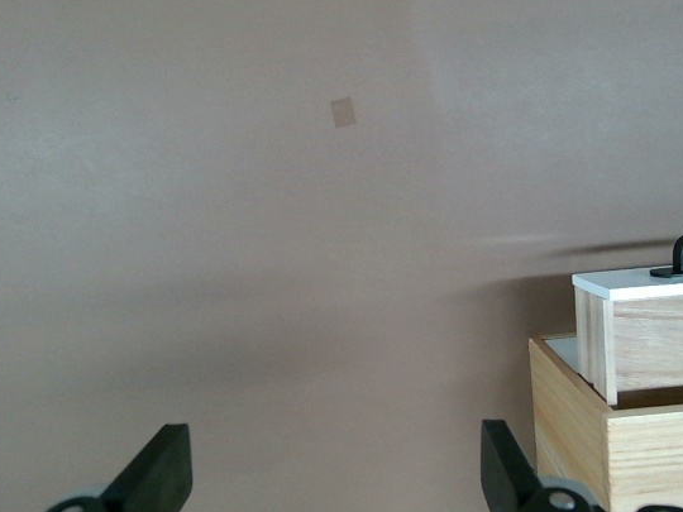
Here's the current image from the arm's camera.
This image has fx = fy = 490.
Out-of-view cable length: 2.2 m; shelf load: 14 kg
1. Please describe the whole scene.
Most of the view is a plain, greyish-beige surface with soft shadows and a small, slightly darker square mark. On the right is a pale wooden structure with a white-topped upper part and a black object on top. Two dark gripper fingers reach in from the bottom edge.
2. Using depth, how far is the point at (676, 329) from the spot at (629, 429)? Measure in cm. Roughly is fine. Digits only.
11
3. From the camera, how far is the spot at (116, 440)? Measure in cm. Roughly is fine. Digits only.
63
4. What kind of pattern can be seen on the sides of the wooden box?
It has a natural wood grain of fine streaks and lines.
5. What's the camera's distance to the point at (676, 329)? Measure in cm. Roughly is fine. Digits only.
41
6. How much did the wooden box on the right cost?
I can't tell its price from the photo.
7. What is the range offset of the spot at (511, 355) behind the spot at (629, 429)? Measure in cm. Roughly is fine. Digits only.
21
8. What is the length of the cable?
2.2 m
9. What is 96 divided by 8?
96 divided by 8 is 12.
